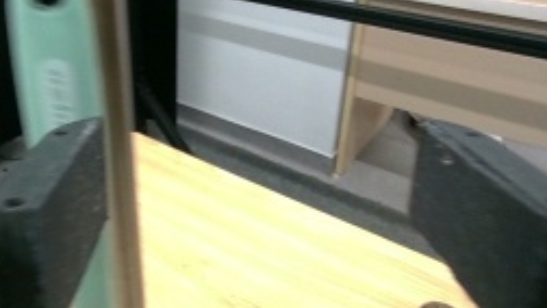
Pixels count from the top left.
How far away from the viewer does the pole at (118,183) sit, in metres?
0.183
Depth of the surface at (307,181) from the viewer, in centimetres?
176.0
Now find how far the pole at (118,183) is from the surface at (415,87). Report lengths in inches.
56.7
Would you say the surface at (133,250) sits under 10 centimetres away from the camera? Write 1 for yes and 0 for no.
0
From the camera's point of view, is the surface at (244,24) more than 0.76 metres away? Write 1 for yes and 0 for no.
1
